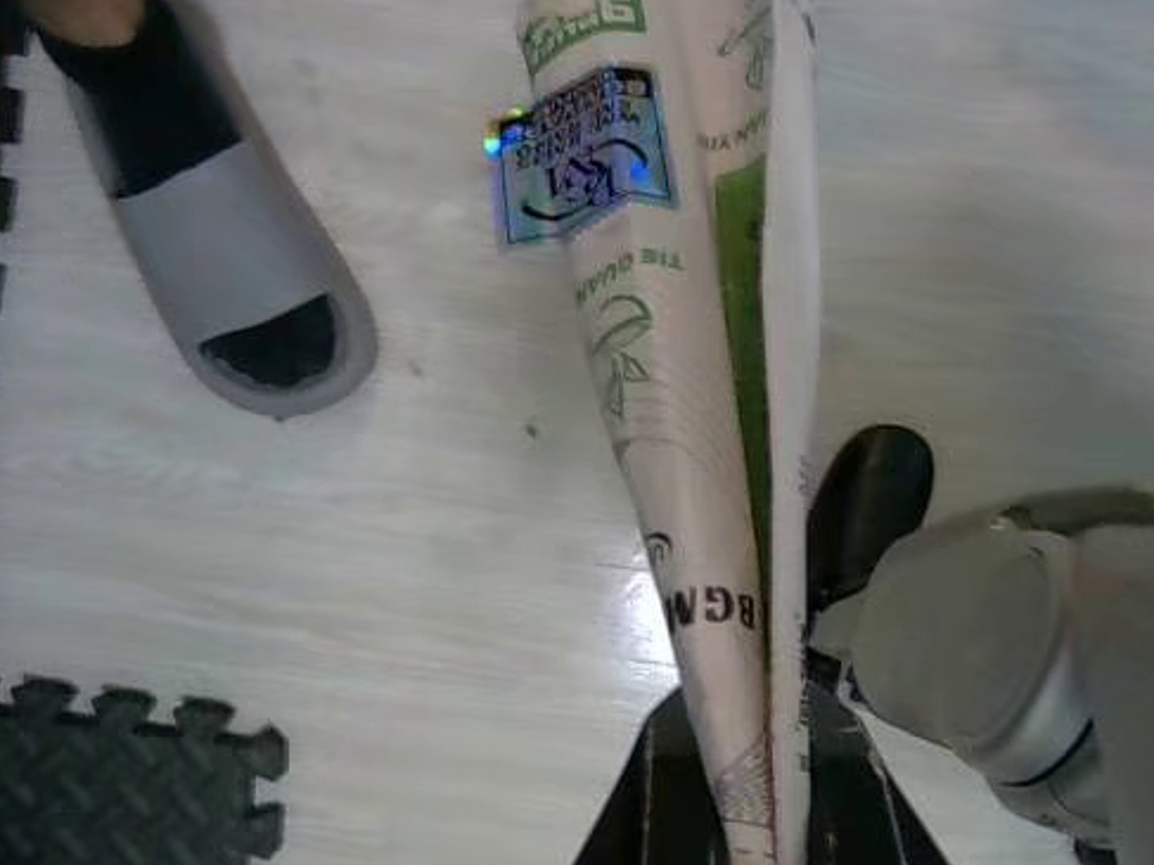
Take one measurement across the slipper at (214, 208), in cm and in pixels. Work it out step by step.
Real size: about 10.2 cm
Edge pixels: (133, 254), (284, 169)
Size in pixels = sqrt((284 - 133)^2 + (254 - 169)^2) = 173 px
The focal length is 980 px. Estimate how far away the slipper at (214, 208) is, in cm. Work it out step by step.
Distance = focal length * real size / size in pixels = 980 * 10.2 / 173 = 57.8 cm
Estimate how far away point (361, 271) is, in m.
0.60
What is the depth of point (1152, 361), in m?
0.61
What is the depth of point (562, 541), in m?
0.61
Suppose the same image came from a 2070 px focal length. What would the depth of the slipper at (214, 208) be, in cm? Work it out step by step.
Distance = focal length * real size / size in pixels = 2070 * 10.2 / 173 = 122.0 cm
